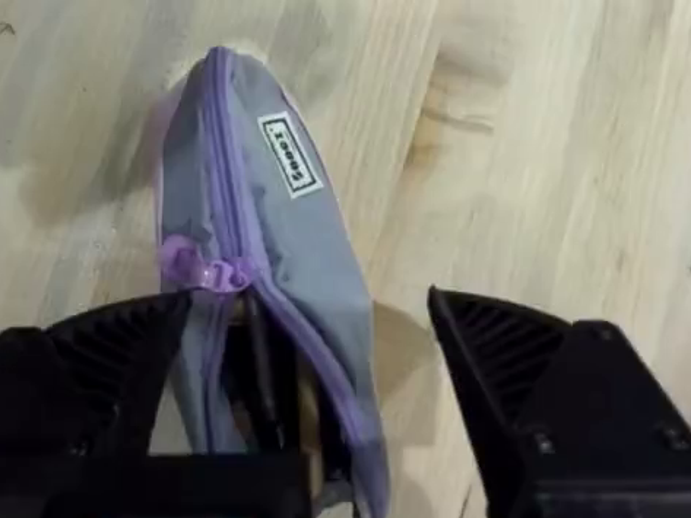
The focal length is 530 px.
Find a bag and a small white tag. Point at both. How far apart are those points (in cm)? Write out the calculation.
Bag: pixel (254, 250), depth ≈ 20.4 cm
Small white tag: pixel (303, 181), depth ≈ 23.4 cm
Gap in the image plane ≈ 3.5 cm
Depth gap = 23.4 − 20.4 = 3.0 cm
Distance = √(gap in the image plane² + depth gap²) = √(3.5² + 3.0²) = 4.6 cm
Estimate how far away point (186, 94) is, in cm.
23.7
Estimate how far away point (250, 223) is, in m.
0.204
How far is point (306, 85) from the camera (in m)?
0.300
